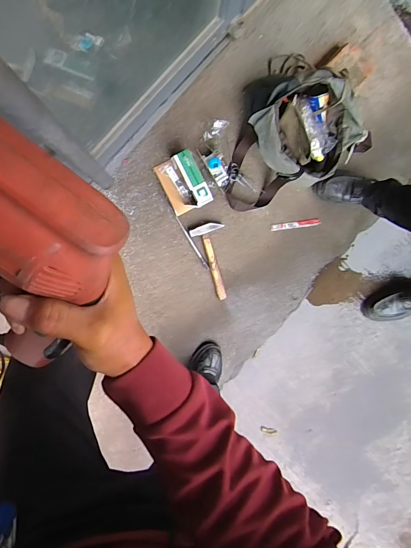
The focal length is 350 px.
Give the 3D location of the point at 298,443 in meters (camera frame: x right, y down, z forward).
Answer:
(0.295, 0.545, 1.185)

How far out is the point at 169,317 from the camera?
111.1cm

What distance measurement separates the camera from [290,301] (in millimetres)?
1182

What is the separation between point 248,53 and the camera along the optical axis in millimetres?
911

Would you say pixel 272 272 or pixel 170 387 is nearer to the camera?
pixel 170 387

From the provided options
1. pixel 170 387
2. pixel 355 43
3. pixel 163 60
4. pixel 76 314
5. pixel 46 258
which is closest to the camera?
pixel 46 258

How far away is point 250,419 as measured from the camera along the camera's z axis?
1.224 meters

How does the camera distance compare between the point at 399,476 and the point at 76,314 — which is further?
the point at 399,476

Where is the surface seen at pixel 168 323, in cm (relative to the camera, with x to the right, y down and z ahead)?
(-12.1, 15.7, 111.3)

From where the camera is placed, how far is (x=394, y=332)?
3.649ft

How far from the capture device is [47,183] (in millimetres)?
180

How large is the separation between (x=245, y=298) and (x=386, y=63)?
0.750 metres

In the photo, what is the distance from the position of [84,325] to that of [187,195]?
840mm

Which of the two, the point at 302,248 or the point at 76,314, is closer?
the point at 76,314

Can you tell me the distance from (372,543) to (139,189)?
1.256 metres

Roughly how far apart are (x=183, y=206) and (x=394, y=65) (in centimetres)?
65.2

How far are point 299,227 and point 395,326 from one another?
405 millimetres

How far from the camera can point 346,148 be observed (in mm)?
890

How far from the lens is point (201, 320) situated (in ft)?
3.775

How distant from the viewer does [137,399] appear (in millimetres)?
277

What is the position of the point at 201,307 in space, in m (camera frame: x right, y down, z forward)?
(-0.016, 0.107, 1.141)

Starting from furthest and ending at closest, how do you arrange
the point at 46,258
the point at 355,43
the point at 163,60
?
the point at 355,43 → the point at 163,60 → the point at 46,258

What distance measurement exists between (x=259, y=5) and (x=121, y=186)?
1.928 ft
